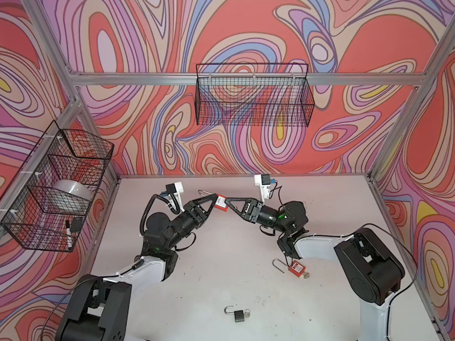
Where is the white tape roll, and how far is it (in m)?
(65, 193), 0.703 m
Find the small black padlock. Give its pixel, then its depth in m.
(239, 316), 0.831 m
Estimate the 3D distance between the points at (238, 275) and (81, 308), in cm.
55.9
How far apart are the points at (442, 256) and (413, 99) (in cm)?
56.6
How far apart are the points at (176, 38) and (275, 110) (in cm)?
42.6
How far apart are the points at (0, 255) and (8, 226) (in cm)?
9.0
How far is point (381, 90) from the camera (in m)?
0.99
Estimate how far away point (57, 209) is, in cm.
75.1
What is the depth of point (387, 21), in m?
0.82
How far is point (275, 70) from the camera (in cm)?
93.9
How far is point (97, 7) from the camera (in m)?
0.78
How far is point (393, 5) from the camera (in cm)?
79.3
